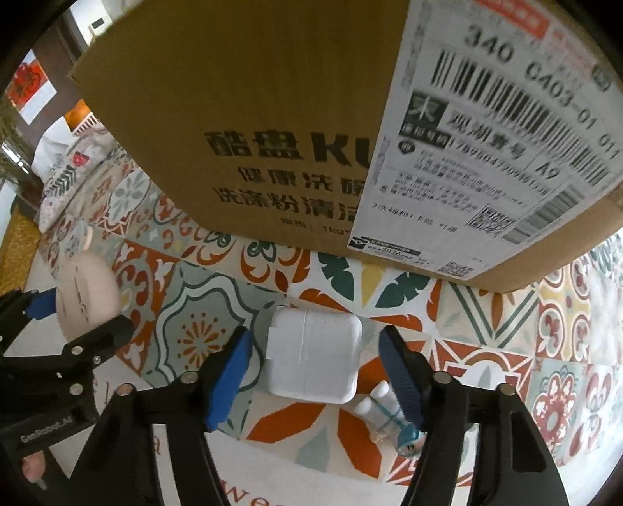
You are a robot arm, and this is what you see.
Along the viewing direction, how far away is the spot at (455, 391)? Answer: 2.5 inches.
Roughly how far is the spot at (174, 371) from the spot at (436, 348) in the actual scene? Answer: 6.9 inches.
I'm wondering how far the spot at (313, 352) is from the spot at (357, 417). Answer: 2.2 inches.
Is the spot at (415, 378) less than 1.7 inches out from the lens? Answer: No.
At what distance from the camera does the spot at (174, 371) appear? Answer: 5.5 inches.
What distance separates the spot at (415, 378) from the spot at (455, 391)? Answer: 0.6 inches.
